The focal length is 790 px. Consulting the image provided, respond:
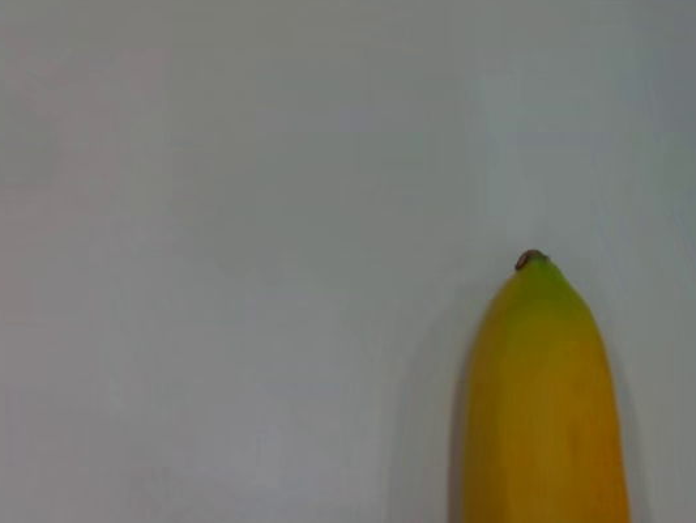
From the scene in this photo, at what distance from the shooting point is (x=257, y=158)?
0.801ft

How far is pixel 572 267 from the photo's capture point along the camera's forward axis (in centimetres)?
23.3

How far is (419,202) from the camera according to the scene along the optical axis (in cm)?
24.0

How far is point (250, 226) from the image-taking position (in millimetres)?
233

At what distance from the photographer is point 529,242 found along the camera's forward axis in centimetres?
23.6

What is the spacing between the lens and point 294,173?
0.24 m

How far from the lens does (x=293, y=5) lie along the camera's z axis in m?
0.27

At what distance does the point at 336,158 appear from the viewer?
246 millimetres

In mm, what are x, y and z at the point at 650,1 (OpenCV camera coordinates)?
(105, -90, 285)

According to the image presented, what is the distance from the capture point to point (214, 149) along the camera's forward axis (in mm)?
245
